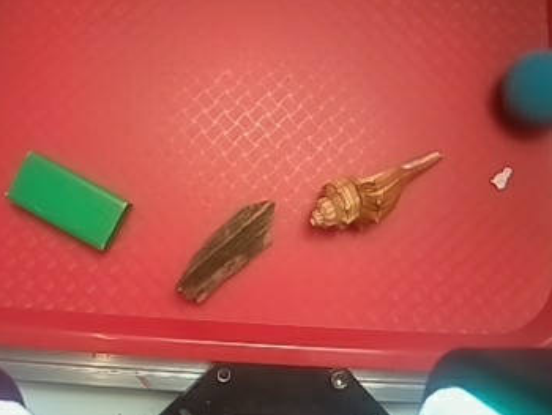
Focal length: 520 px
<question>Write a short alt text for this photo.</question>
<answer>A red tray holding a green block, a piece of wood or bark, a spiral seashell, a small white scrap and a round blue object.</answer>
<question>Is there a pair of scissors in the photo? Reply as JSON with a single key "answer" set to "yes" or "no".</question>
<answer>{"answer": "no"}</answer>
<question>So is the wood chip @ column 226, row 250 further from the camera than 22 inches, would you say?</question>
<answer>No</answer>
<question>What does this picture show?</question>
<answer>It shows a few small objects spread out on a textured red tray, including a brown spiral shell, a green block and a rough brown piece of wood or bark, with a round blue object at the right edge.</answer>
